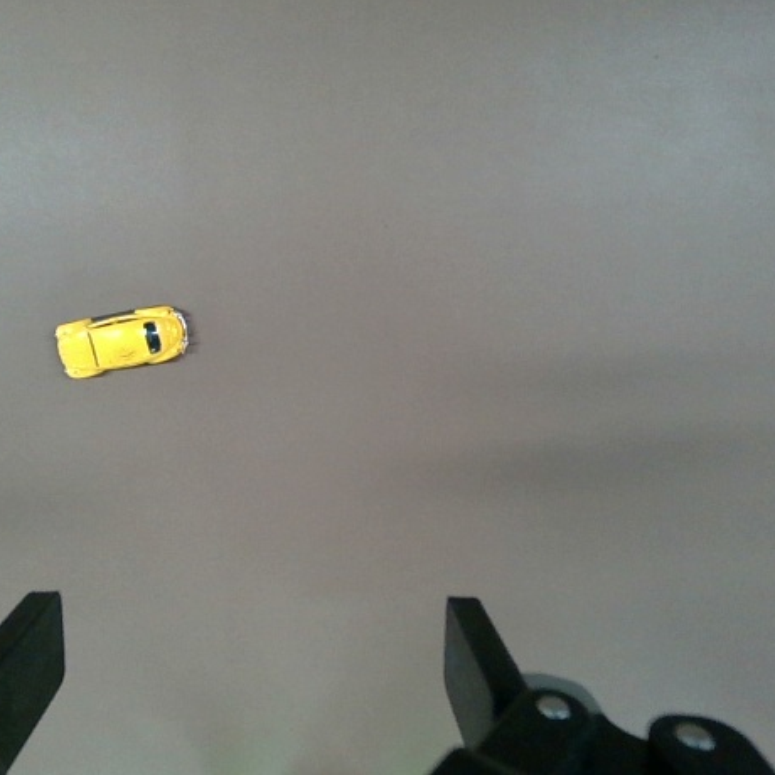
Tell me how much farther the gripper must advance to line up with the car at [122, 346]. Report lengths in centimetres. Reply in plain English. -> Projected onto the approach axis, the distance from the fingertips to the car at [122, 346] comes to 36.1 centimetres.
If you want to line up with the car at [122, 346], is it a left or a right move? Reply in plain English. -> To grasp the car at [122, 346], the jaws have to slide left.
